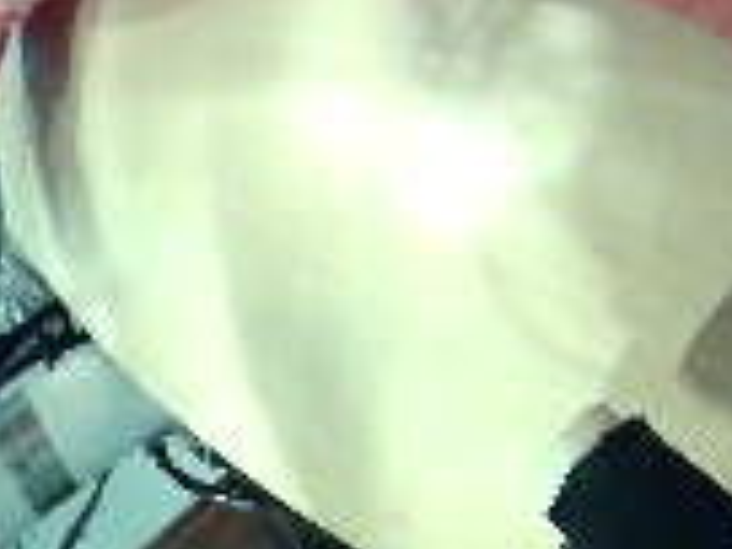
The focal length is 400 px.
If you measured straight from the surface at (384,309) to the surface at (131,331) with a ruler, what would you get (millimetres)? distance from the surface at (384,309) to the surface at (131,331) is roughly 208 millimetres
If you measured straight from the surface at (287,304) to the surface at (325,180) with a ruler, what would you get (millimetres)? distance from the surface at (287,304) to the surface at (325,180) is roughly 44 millimetres
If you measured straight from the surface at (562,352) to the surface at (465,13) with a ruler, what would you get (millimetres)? distance from the surface at (562,352) to the surface at (465,13) is roughly 70 millimetres
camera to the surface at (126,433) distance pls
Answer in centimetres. From the lens, the surface at (126,433) is about 31.7 centimetres away.
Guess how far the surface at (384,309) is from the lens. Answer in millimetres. From the viewpoint of this photo, the surface at (384,309) is 104 millimetres away.
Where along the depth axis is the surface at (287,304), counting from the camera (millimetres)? From the viewpoint of this photo, the surface at (287,304) is 129 millimetres away.
